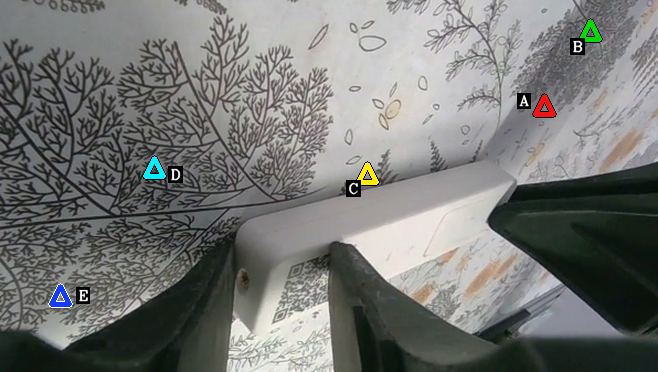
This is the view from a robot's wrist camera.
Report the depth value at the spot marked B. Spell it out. twenty-three centimetres
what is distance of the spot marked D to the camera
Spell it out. eleven centimetres
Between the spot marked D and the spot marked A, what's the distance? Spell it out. twenty-one centimetres
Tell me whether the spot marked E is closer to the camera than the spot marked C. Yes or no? yes
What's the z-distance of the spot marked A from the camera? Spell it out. twenty-five centimetres
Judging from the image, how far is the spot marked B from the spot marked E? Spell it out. twenty-four centimetres
